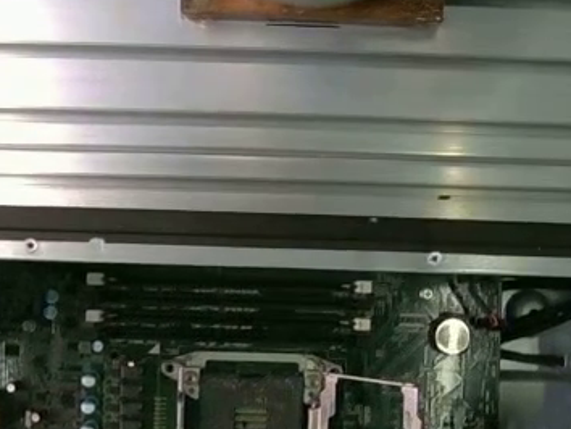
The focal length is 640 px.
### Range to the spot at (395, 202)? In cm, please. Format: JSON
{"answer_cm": 39.9}

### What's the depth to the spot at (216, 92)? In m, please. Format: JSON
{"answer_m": 0.399}

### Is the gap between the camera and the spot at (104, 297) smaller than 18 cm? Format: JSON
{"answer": false}

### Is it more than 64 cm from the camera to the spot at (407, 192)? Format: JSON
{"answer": false}

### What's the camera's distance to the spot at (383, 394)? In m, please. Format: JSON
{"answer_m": 0.362}

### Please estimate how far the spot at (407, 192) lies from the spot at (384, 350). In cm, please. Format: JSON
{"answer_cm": 9.9}

